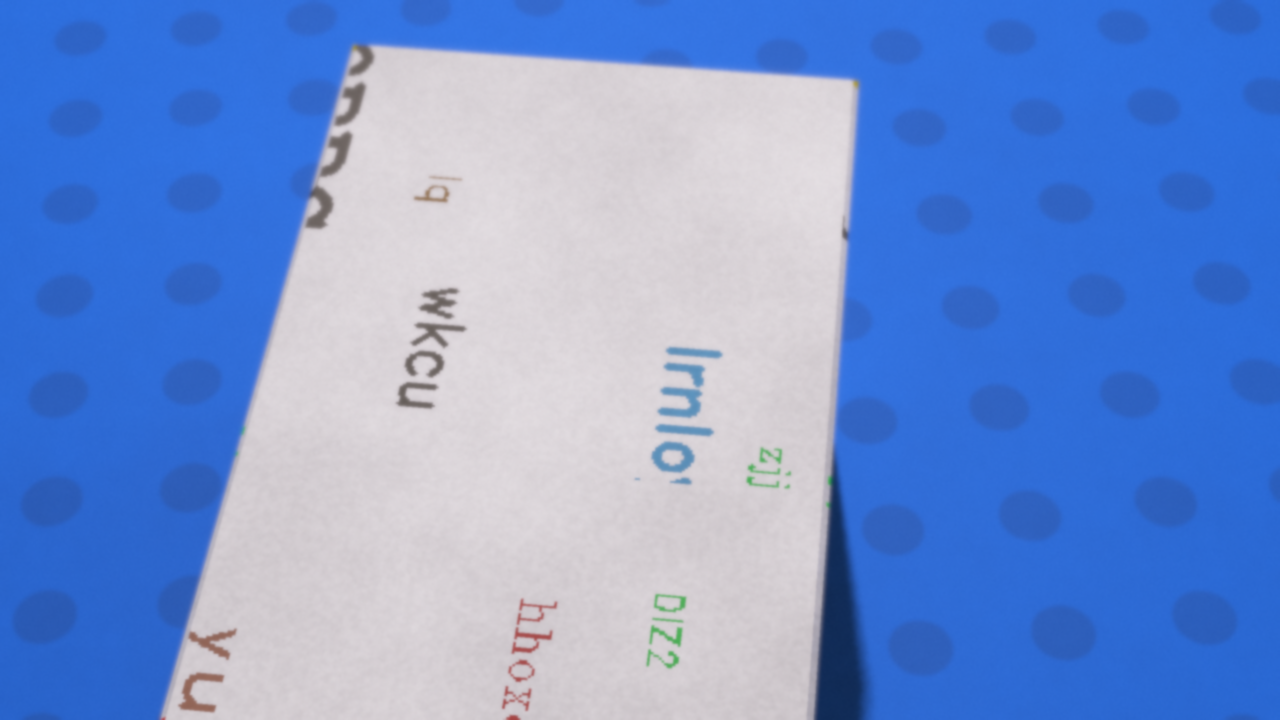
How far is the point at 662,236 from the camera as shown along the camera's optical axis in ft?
0.91

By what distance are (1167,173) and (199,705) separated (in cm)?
21.2

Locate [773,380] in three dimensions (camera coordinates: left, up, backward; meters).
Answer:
(-0.016, -0.002, -0.262)

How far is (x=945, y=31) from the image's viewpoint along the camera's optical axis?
405 millimetres

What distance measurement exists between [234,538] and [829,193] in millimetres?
87

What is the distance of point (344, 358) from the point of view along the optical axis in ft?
0.87

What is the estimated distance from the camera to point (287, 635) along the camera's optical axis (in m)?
0.24

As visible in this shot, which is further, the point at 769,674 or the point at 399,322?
the point at 399,322

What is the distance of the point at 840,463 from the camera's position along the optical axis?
0.34m

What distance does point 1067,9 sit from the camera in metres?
0.41

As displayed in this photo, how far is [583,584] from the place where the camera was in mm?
244

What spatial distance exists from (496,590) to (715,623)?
0.02m

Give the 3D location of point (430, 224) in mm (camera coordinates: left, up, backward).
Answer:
(26, 17, -279)

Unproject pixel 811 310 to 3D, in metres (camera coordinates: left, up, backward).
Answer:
(-0.021, 0.006, -0.269)

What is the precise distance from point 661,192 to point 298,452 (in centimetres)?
5.9

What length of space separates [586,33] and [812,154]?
5.02 inches

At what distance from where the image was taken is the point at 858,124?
389 mm

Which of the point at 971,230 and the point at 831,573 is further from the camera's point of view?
the point at 971,230

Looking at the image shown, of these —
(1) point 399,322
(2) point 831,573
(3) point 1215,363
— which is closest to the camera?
(1) point 399,322

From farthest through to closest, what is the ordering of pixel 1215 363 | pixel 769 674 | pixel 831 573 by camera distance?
pixel 1215 363, pixel 831 573, pixel 769 674

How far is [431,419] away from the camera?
0.26 metres

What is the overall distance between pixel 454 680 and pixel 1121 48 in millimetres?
217
